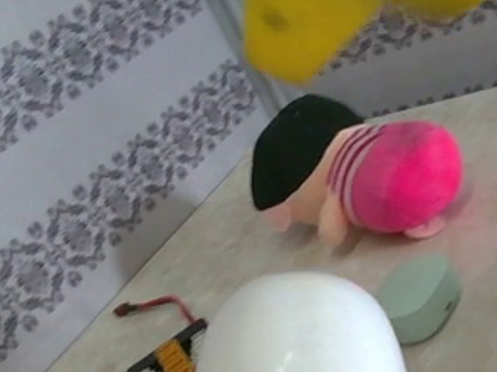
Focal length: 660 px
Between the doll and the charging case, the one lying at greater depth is the doll.
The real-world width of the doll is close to 3.6 inches.
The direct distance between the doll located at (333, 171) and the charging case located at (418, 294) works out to 5.8 inches.
